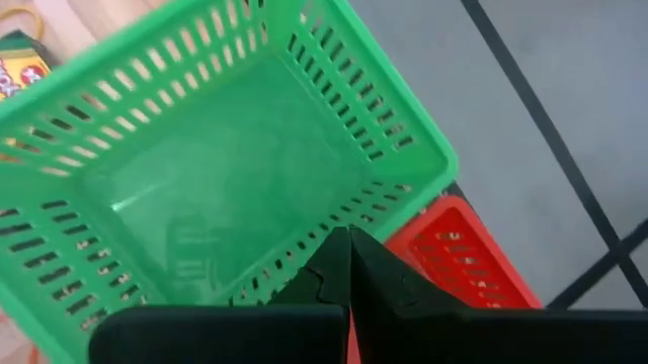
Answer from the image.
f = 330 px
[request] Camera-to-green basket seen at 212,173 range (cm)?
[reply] 16.3
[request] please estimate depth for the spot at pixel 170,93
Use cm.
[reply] 14.9
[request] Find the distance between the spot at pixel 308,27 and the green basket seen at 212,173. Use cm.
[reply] 8.2
